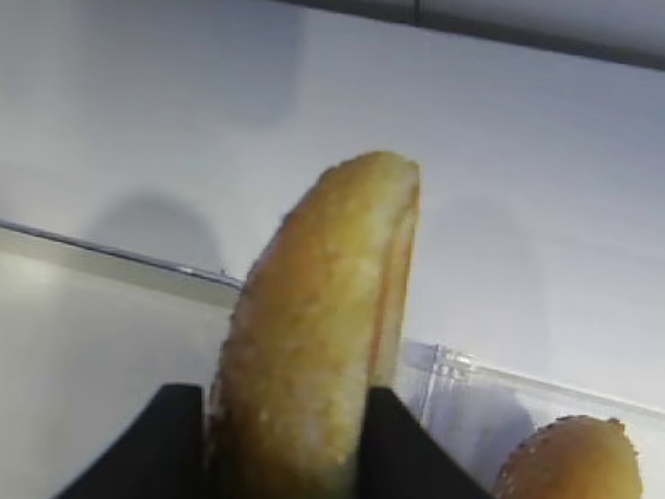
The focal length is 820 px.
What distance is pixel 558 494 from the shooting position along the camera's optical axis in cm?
22.1

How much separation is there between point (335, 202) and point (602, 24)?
22.6 centimetres

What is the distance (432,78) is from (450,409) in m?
0.127

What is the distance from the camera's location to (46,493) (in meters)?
0.312

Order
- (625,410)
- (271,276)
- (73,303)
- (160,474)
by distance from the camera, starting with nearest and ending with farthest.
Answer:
(160,474) < (271,276) < (625,410) < (73,303)

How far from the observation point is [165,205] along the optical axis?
32.4cm

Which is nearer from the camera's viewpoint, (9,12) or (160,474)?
(160,474)

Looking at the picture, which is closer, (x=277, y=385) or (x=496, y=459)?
(x=277, y=385)

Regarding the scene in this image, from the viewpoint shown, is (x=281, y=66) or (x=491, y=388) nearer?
(x=491, y=388)

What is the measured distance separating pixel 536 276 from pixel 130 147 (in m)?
0.167

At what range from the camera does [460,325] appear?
30.9 centimetres

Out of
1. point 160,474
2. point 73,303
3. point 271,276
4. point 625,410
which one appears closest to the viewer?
point 160,474

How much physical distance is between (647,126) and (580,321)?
0.252ft

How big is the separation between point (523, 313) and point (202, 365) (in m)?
0.123

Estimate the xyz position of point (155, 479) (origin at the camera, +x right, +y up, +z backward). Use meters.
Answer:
(-0.019, -0.025, -0.087)

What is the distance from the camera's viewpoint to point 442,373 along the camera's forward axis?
1.007ft

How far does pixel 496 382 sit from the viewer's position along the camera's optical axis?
305mm

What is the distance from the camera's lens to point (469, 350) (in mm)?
307

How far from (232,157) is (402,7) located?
0.091 metres

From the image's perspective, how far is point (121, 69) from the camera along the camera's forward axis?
0.334 meters

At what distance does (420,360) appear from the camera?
0.308 meters

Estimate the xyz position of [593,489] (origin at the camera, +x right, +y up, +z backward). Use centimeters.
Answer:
(6.7, -6.2, -21.6)

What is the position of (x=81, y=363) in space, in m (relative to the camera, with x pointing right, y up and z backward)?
(-0.099, -0.045, -0.319)
